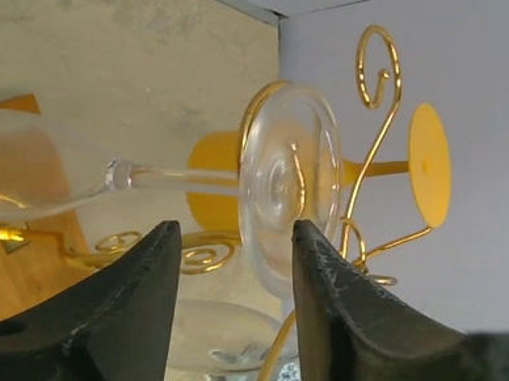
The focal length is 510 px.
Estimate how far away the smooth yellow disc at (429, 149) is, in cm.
32.3
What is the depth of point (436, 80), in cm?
74.2
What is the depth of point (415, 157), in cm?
29.1
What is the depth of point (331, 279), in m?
0.10
